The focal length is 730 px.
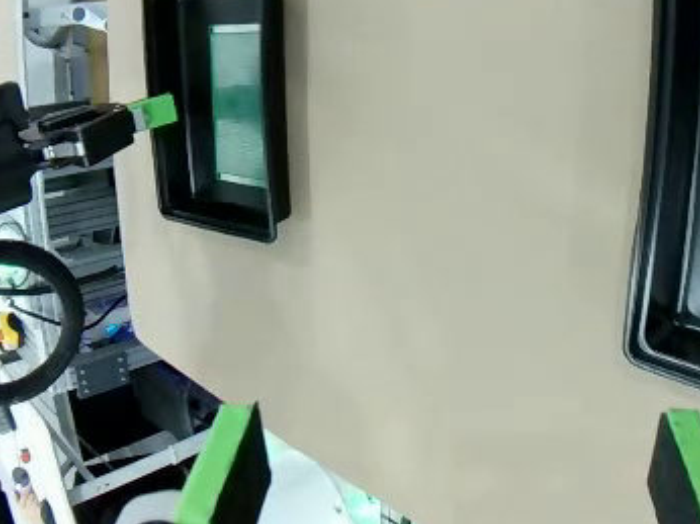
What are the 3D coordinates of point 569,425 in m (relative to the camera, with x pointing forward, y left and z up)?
(0.375, -0.118, -0.091)

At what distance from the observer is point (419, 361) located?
0.451 m

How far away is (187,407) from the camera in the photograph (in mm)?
2221

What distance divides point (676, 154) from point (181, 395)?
83.15 inches

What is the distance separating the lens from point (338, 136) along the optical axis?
0.459 m

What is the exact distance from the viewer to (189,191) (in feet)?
1.940

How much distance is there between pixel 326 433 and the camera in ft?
1.811

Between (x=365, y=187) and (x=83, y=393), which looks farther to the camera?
(x=83, y=393)

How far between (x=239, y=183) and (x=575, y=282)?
0.293 meters

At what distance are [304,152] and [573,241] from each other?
21.3 cm

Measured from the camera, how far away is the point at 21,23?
1403mm

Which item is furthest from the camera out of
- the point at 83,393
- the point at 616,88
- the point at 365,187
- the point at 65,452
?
the point at 65,452

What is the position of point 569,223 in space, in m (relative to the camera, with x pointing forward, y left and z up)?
(0.346, -0.108, 0.019)

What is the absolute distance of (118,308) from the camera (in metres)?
2.102

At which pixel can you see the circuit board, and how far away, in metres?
[237, 92], 0.523 metres

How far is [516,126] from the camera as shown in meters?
0.356

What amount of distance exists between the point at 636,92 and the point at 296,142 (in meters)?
0.253

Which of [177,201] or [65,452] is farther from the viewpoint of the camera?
[65,452]
